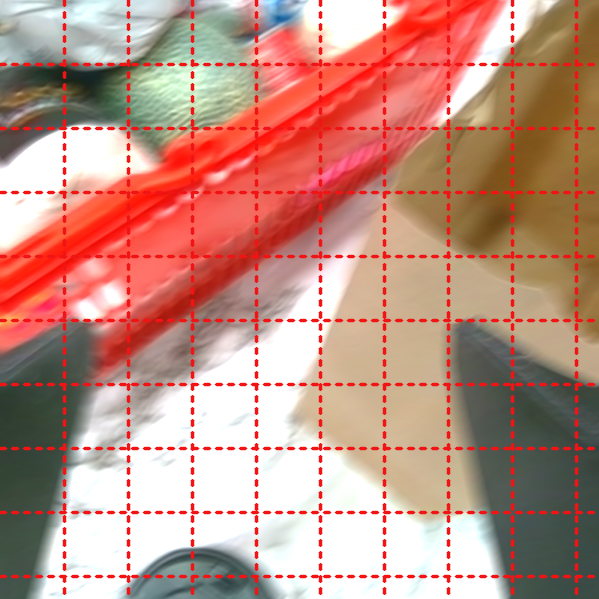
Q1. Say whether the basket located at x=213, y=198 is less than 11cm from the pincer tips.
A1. no

